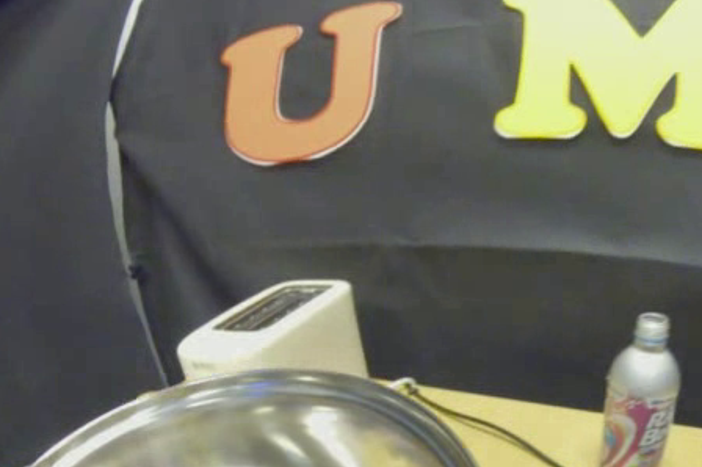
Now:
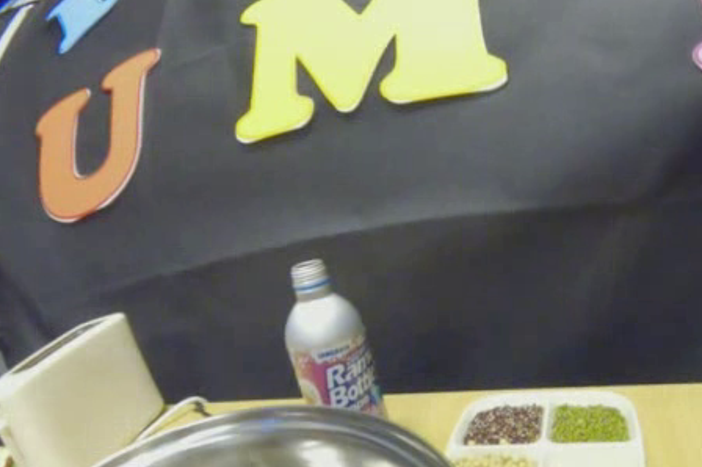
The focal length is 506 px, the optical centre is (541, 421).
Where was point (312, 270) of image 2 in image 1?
[657, 325]
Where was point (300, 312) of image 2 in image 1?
[636, 357]
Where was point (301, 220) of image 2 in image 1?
[550, 229]
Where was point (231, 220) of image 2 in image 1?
[470, 210]
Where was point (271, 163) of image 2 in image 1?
[524, 163]
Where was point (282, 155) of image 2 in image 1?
[538, 159]
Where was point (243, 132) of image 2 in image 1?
[503, 125]
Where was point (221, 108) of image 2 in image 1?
[475, 91]
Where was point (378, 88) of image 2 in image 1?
[654, 123]
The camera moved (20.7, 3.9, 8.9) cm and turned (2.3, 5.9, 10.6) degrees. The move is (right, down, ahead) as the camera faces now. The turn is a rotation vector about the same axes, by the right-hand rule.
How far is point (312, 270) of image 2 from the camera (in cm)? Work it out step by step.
Same point in image 1: (657, 325)
Lens distortion: too large to triangulate
Depth by eye ≈ 33.4 cm
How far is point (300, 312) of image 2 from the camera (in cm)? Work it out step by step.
Same point in image 1: (636, 357)
Lens distortion: too large to triangulate
Depth by eye ≈ 34.3 cm
